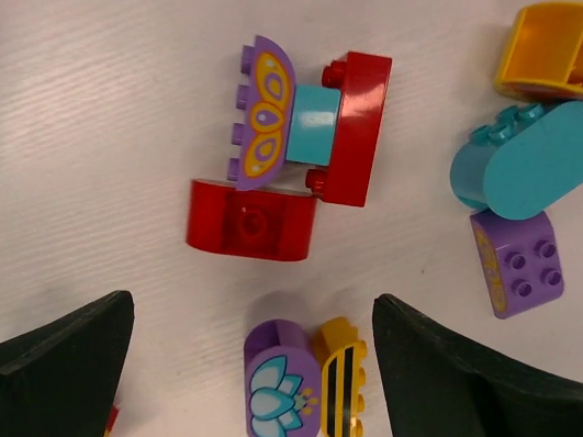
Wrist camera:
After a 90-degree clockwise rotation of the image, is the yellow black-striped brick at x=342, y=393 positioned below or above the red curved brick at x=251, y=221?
below

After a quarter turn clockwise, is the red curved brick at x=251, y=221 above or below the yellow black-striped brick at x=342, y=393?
above

